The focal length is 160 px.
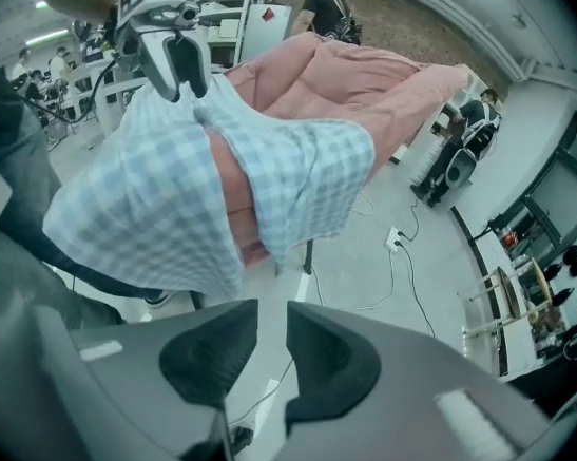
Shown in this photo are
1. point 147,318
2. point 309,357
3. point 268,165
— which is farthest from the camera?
point 147,318

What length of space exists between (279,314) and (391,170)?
2230 millimetres

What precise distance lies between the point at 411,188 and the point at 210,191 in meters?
2.401

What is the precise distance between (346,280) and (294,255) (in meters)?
0.303

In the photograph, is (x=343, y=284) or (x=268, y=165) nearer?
(x=268, y=165)

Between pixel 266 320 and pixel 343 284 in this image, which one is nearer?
pixel 266 320

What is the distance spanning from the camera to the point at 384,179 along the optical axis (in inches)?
63.66

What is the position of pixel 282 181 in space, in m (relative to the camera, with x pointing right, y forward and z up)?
(-0.006, 0.142, 0.045)

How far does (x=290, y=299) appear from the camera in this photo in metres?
0.663

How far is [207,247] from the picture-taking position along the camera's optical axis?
0.135 metres

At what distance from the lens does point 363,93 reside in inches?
12.89

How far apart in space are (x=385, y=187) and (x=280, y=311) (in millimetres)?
1603

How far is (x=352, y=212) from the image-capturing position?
1118 mm

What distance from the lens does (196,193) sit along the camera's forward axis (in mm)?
98

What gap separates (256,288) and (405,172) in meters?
2.600

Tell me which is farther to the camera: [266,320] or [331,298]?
[331,298]

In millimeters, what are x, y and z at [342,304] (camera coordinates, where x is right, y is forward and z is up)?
(261, 718, -356)

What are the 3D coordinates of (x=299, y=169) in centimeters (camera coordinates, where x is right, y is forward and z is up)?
(1.1, 14.9, 6.0)

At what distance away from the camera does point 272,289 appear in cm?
66.3

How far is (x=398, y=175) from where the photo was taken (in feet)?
6.044

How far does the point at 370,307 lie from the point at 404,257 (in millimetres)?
522

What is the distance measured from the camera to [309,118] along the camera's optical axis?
0.426 meters

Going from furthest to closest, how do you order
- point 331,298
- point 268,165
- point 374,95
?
point 331,298 → point 374,95 → point 268,165
